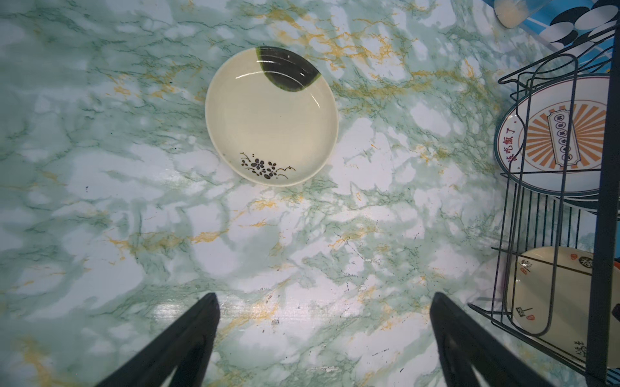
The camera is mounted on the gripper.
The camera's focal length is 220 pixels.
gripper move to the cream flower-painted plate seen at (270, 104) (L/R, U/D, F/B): left by 0.061 metres, up by 0.049 metres and forward by 0.212 metres
